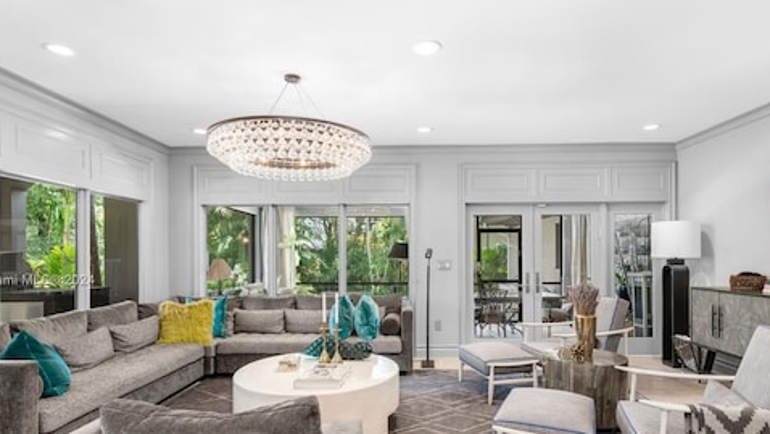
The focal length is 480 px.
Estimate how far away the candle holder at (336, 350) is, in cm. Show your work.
Endpoints: (336, 330), (336, 364)
Physical size ≈ 24.9 cm
Apparent size = 364 − 330 = 34 px
Distance = focal length × physical size ÷ apparent size = 480 × 24.9 ÷ 34 = 351.5 cm
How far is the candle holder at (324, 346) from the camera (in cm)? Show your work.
Endpoints: (325, 322), (325, 364)
Physical size ≈ 30.4 cm
Apparent size = 364 − 322 = 42 px
Distance = focal length × physical size ÷ apparent size = 480 × 30.4 ÷ 42 = 347.4 cm
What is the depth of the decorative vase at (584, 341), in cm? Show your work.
Endpoints: (585, 314), (584, 363)
Physical size ≈ 35.1 cm
Apparent size = √((585 − 584)² + (363 − 314)²) = 49 px
Distance = focal length × physical size ÷ apparent size = 480 × 35.1 ÷ 49 = 343.8 cm
